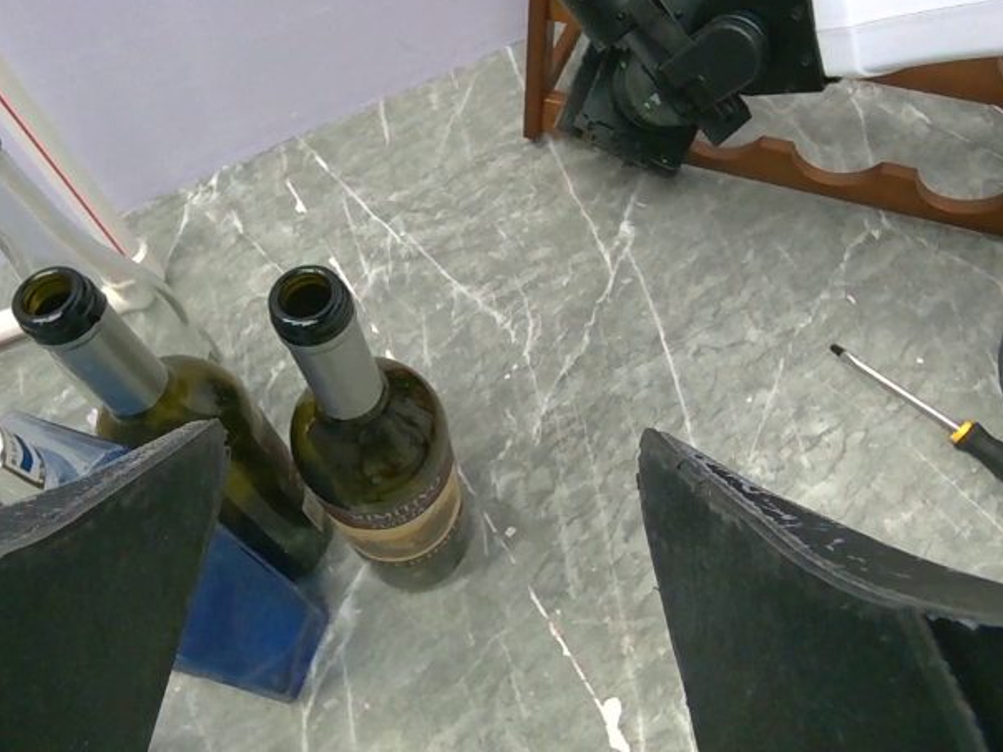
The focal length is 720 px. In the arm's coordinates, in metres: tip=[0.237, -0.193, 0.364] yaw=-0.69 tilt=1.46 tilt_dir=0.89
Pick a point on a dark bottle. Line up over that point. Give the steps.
Dark bottle: at (371, 444)
Spot straight below the gripper: (480, 694)
Gap right in the picture ≈ -0.041 m
Gap up in the picture ≈ 0.074 m
Picture right, in the arm's axes = (cos(yaw), sin(yaw)) = (cos(-0.69), sin(-0.69)) = (0.771, -0.637)
Picture up, in the arm's axes = (-sin(yaw), cos(yaw)) = (0.637, 0.771)
Move = gap right × picture right + gap up × picture up = -0.041 × (0.771, -0.637) + 0.074 × (0.637, 0.771) = (0.016, 0.083) m
Goal = tip + move = (0.237, -0.193) + (0.016, 0.083) = (0.253, -0.110) m
Distance to move = √(0.016² + 0.083²) = 0.085 m
Already lined up (within 0.02 m)? 0.085 ≥ 0.02, so no
